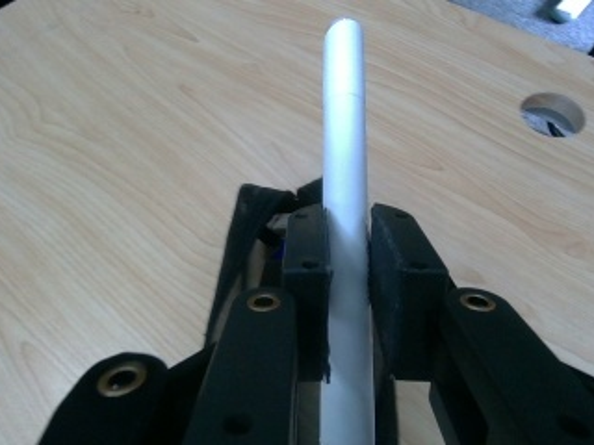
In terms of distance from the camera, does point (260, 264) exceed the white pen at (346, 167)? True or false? true
